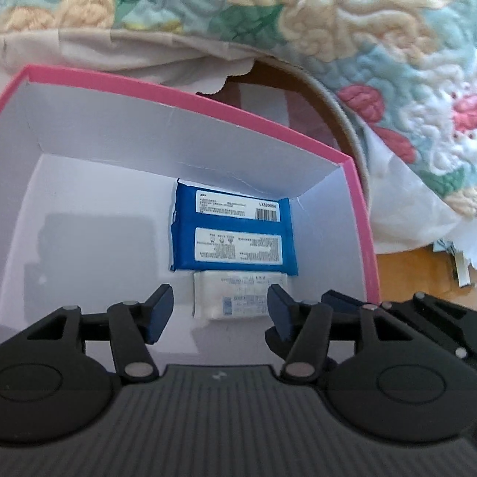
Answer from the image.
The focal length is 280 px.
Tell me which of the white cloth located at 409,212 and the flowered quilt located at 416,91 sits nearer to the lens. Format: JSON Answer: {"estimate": "flowered quilt"}
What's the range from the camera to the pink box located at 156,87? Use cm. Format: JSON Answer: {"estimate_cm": 16.6}
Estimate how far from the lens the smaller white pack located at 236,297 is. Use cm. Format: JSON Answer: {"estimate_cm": 23.1}
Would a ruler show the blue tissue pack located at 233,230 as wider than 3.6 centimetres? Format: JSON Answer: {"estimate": true}
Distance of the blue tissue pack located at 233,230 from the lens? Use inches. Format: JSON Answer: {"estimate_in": 10.2}
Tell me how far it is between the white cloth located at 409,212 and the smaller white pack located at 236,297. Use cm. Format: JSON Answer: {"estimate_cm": 22.6}
